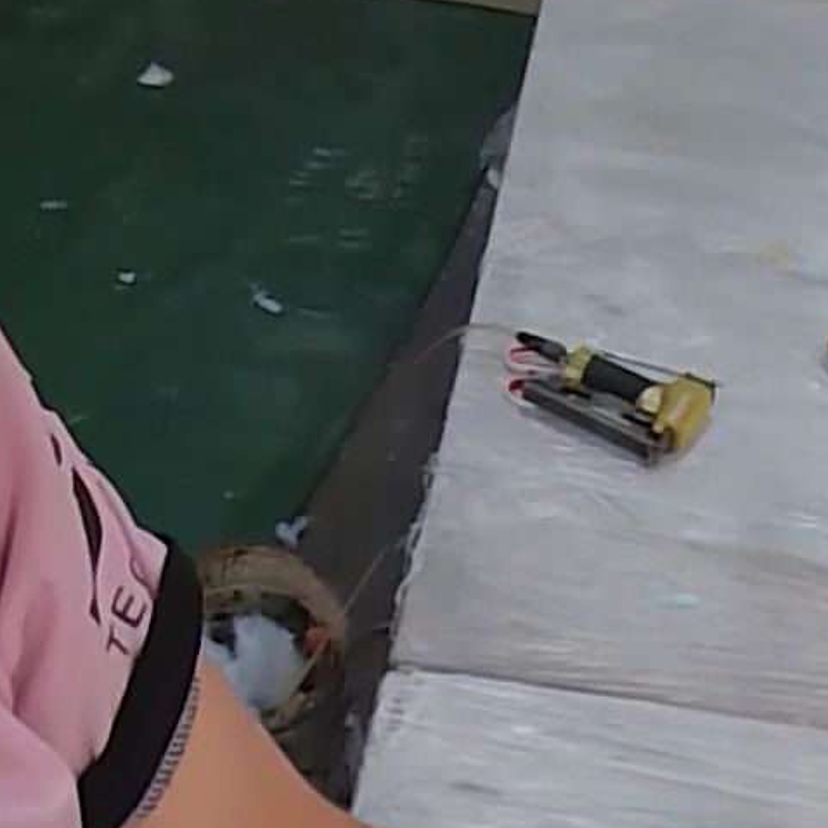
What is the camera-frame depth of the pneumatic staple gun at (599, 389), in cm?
130.2
